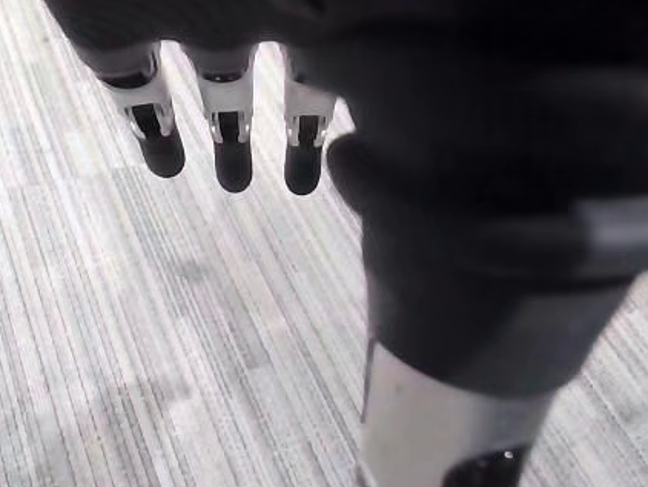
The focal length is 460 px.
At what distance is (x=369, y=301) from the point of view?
0.088m

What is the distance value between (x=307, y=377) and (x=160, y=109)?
483 millimetres

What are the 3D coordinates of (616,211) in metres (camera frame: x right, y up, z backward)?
(0.039, 0.004, -0.067)

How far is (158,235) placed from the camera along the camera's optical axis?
0.626 meters

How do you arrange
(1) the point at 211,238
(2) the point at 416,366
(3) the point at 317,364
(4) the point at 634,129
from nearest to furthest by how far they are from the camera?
(4) the point at 634,129, (2) the point at 416,366, (3) the point at 317,364, (1) the point at 211,238

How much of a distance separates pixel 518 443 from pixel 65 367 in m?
0.538

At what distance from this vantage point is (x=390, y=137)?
6.8cm

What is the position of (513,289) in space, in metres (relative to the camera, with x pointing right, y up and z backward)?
(0.028, -0.007, -0.071)

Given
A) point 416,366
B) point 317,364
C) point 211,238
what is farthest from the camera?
point 211,238

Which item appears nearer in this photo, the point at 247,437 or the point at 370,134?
the point at 370,134

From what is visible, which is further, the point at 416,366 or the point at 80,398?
the point at 80,398

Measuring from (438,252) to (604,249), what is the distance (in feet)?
0.070

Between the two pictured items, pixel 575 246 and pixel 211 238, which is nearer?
pixel 575 246

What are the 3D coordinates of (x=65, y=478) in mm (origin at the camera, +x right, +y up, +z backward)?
(-265, -240, -442)

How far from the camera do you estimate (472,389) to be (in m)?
0.081

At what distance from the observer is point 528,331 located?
7.5cm

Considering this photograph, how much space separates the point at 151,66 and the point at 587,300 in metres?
0.106

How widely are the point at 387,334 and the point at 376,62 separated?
4.5 centimetres

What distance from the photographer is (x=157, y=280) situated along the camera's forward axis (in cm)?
58.9

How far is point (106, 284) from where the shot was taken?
56.7 centimetres

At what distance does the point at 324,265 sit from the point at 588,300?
60.2 centimetres

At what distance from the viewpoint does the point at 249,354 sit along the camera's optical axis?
0.569m

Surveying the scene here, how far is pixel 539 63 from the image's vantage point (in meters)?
0.057
